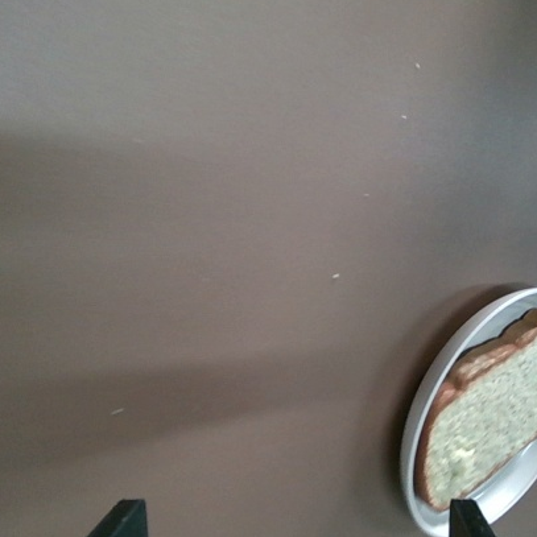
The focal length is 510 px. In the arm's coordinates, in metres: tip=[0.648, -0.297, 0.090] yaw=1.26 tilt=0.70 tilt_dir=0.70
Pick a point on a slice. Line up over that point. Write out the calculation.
Slice: at (488, 412)
Going straight down, the gripper lands at: (188, 380)
Offset right in the image ≈ 0.198 m
Offset up in the image ≈ -0.091 m
Image right, in the arm's axes = (cos(yaw), sin(yaw)) = (cos(1.26), sin(1.26)) = (0.306, 0.952)
Image up, in the arm's axes = (-sin(yaw), cos(yaw)) = (-0.952, 0.306)
Move = offset right · image right + offset up · image up = 0.198 · (0.306, 0.952) + (-0.091) · (-0.952, 0.306) = (0.147, 0.161) m
Goal = tip + move = (0.648, -0.297) + (0.147, 0.161) = (0.795, -0.136) m
Distance to move = √(0.147² + 0.161²) = 0.218 m
Already lined up (within 0.02 m)? 0.218 ≥ 0.02, so no
